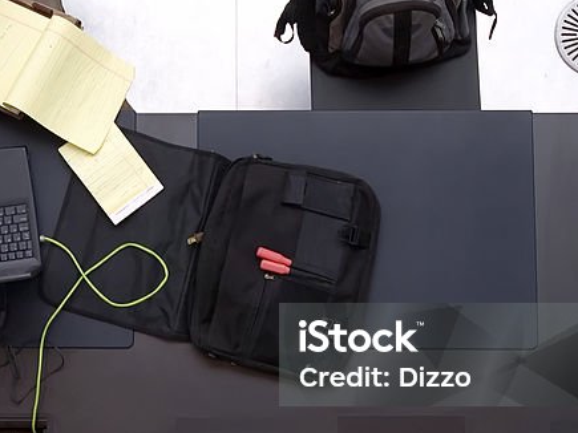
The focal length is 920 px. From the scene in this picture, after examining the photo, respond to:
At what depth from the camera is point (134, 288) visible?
168 centimetres

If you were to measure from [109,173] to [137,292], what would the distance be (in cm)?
23

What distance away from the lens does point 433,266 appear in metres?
1.75

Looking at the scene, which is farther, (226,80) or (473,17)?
(226,80)

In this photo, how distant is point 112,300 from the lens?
1.67 meters

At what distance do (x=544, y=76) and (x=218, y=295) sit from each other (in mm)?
1237

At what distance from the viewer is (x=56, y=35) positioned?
1655mm

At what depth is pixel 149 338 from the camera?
169cm

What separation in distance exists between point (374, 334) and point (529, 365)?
28cm

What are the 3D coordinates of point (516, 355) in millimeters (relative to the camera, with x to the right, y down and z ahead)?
(405, 251, 1755)

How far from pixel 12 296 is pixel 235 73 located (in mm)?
992

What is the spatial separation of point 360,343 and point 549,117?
1.80 feet

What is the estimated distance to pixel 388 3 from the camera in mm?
1744

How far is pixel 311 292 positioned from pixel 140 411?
382 millimetres

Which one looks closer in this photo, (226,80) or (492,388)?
(492,388)

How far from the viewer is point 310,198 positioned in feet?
5.62

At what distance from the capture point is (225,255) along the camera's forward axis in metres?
1.69

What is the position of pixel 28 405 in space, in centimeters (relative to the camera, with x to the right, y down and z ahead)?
(-48, 35, 165)

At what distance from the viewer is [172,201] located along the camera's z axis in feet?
5.61

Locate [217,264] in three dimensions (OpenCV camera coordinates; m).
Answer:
(-0.13, 0.09, 1.69)
